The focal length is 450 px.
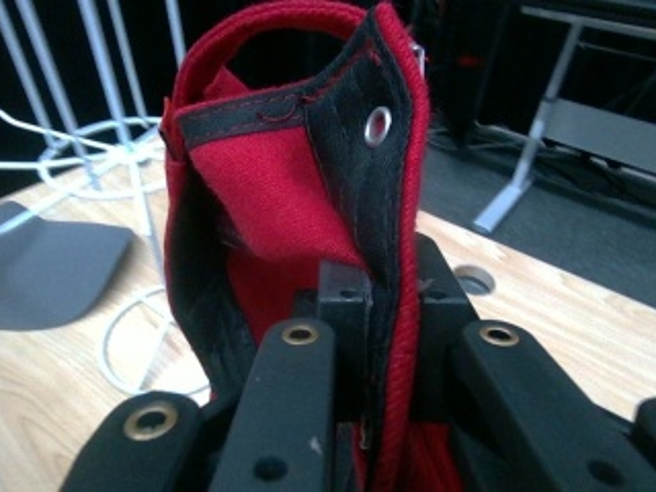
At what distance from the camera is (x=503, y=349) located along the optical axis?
0.07 metres

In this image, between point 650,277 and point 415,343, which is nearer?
point 415,343

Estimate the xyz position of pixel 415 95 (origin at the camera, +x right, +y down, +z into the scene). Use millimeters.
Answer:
(15, -26, 76)

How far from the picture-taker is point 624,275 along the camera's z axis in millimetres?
1461

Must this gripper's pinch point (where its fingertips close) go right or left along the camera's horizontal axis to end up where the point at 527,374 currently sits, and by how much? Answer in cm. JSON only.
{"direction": "right", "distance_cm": 1.9}

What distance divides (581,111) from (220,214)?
171.6 cm

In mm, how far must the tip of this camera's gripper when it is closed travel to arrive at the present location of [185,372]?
334

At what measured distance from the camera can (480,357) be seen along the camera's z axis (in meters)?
0.07

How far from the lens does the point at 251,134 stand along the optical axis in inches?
4.56

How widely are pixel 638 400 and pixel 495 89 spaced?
1.90 metres

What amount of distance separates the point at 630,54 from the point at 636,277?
2.506 feet

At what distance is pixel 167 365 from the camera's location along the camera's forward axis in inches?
15.83

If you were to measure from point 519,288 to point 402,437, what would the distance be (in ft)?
1.56

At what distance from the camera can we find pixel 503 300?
489 mm

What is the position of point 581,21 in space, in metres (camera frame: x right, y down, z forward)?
(0.557, -0.494, 0.970)

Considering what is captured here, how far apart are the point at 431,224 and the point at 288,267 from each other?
0.49 meters

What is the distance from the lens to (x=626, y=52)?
1504 millimetres

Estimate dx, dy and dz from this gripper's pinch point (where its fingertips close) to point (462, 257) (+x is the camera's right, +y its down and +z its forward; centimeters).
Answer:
(15.4, 0.7, 43.0)

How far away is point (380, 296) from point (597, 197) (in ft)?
6.77

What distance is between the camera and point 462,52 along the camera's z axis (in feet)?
5.94

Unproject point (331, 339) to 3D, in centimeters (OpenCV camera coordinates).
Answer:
(0.0, 1.5, 7.2)

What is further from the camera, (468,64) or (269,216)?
(468,64)

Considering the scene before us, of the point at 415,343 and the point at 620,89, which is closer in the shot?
the point at 415,343

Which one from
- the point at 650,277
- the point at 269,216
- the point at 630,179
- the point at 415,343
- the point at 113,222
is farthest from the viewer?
the point at 630,179

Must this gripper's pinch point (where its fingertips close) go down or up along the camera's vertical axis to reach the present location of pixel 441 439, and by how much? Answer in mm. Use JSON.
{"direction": "down", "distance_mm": 28}

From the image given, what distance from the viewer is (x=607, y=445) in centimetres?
4.9

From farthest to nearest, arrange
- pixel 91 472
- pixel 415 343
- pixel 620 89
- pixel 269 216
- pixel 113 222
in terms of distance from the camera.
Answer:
pixel 620 89
pixel 113 222
pixel 269 216
pixel 415 343
pixel 91 472
